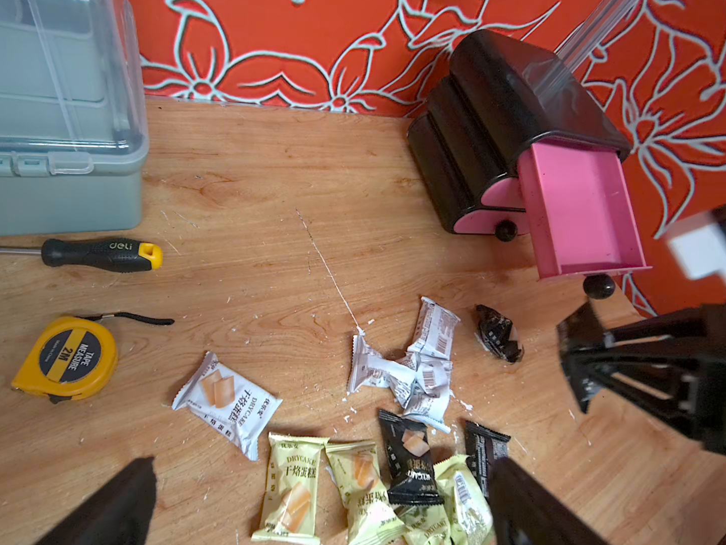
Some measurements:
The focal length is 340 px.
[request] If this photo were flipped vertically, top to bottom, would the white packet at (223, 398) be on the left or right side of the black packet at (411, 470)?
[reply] left
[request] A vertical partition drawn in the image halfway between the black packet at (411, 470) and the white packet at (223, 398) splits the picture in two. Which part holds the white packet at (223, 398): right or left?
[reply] left
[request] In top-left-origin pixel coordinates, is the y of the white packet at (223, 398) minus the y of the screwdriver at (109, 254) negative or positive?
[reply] positive
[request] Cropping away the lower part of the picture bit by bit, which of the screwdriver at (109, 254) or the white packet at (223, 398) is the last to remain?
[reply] the screwdriver
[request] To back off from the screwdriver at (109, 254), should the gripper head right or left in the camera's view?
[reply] right
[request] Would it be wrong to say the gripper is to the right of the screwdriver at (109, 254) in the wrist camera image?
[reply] no
